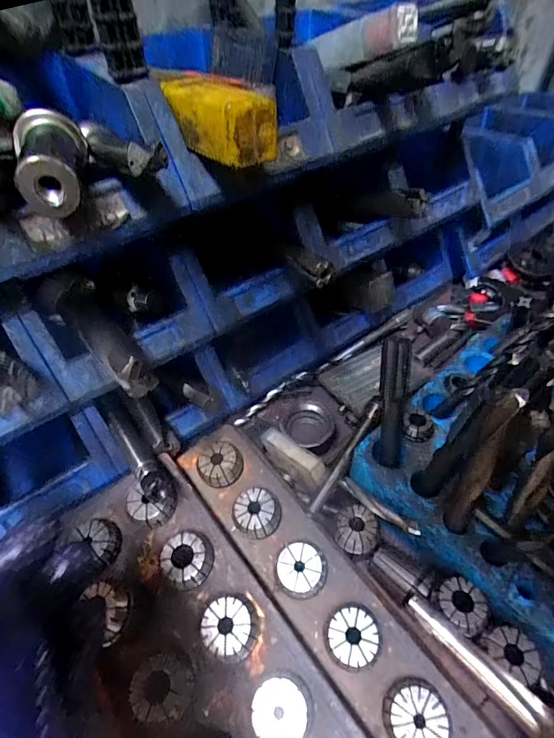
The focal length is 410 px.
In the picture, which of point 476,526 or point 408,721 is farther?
point 476,526

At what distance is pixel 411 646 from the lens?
23.4 cm

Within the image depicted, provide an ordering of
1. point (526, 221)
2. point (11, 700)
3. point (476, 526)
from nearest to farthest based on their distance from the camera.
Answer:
point (11, 700), point (476, 526), point (526, 221)

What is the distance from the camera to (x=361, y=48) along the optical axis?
0.954 feet

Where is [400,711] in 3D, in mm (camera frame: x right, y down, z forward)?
(62, 172, 207)

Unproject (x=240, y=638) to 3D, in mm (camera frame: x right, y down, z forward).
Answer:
(-19, 143, 218)

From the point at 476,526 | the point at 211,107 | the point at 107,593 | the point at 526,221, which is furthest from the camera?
the point at 526,221

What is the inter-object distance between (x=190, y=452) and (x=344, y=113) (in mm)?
261

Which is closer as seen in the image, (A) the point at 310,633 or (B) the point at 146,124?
(B) the point at 146,124

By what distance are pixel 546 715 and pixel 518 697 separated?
0.012 meters

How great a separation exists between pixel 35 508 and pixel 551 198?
0.657m

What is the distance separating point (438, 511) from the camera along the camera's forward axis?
10.58 inches

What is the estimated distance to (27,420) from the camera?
25.1 centimetres

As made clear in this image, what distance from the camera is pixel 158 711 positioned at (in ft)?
0.665

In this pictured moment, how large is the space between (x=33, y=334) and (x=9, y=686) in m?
0.198

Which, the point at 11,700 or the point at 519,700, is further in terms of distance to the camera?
the point at 519,700

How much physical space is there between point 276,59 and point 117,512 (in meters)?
0.308

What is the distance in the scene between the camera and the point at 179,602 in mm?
240

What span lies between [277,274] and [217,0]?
0.620ft

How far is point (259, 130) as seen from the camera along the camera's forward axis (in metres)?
0.196

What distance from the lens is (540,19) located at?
52.4 cm

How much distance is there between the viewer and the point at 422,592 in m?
0.260

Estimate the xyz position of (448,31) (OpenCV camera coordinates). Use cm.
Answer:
(12.1, -23.9, 29.1)
